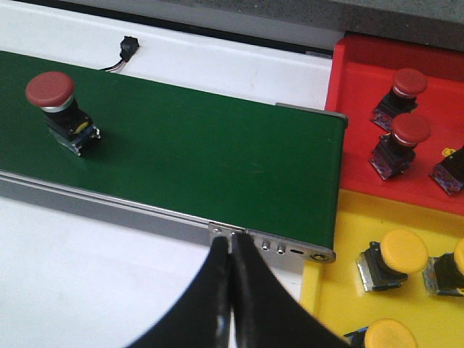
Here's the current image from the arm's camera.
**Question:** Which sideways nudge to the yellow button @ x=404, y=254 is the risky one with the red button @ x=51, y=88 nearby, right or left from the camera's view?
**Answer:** left

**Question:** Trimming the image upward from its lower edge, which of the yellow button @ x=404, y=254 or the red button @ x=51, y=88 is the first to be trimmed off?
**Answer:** the yellow button

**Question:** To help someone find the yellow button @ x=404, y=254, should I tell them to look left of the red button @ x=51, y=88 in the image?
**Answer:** no

